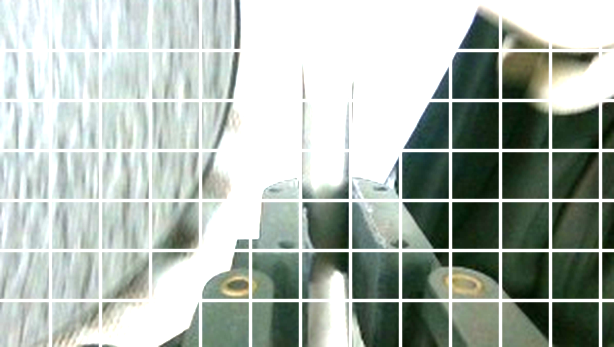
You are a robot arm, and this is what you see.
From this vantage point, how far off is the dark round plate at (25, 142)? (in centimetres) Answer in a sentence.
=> I'd estimate 13.2 cm.
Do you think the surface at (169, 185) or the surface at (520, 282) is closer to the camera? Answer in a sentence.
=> The surface at (169, 185) is closest.
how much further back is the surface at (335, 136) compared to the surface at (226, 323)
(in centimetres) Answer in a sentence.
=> The gap is 5.4 cm.
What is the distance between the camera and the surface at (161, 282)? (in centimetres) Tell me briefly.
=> Roughly 14.6 cm.
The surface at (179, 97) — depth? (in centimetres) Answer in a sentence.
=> Its depth is about 13.0 cm.
